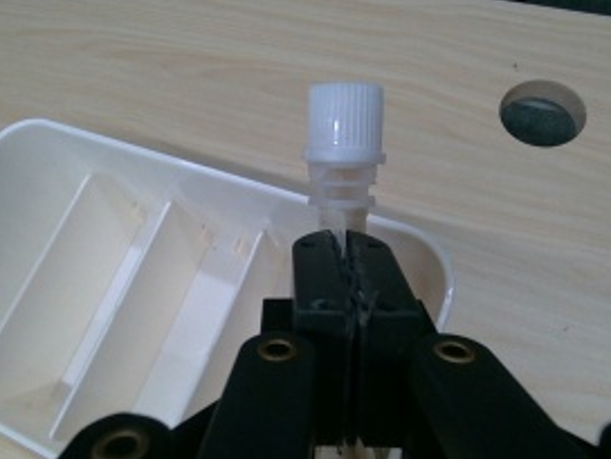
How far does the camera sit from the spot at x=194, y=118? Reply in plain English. Maybe 34.2cm.
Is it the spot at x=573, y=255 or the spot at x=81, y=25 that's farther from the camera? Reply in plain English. It would be the spot at x=81, y=25.
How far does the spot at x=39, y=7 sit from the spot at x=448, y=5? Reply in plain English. roughly 33.9cm
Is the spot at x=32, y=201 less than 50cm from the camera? yes
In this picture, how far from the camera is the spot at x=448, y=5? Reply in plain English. About 34.5cm.
